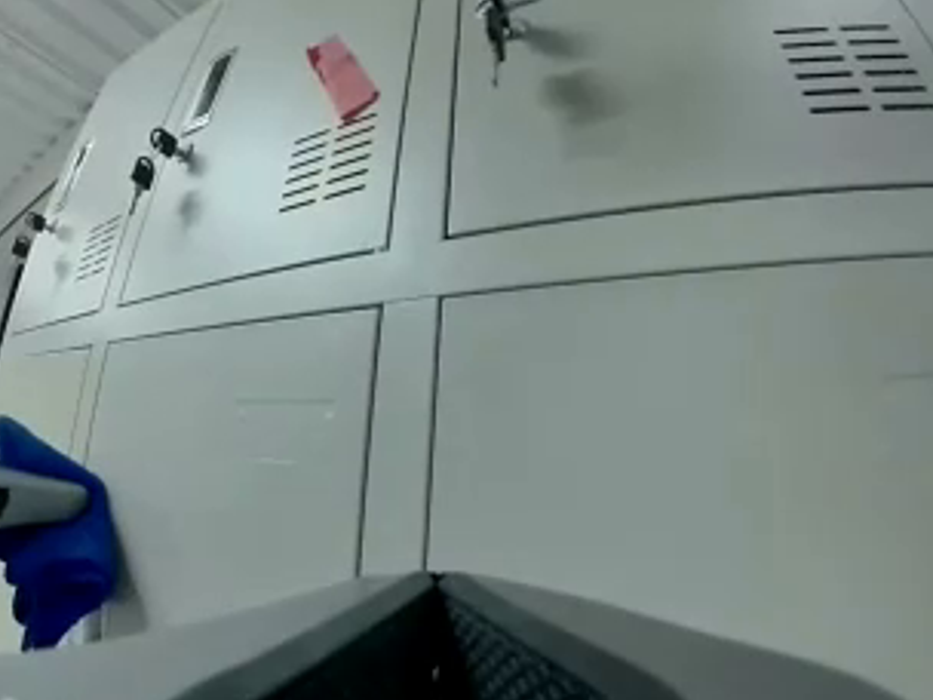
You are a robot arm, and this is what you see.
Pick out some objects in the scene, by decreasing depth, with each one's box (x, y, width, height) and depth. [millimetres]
- white metal locker: [9, 3, 209, 332], 406 mm
- red paper tag: [307, 37, 74, 86], 282 mm
- white metal locker: [86, 310, 291, 326], 237 mm

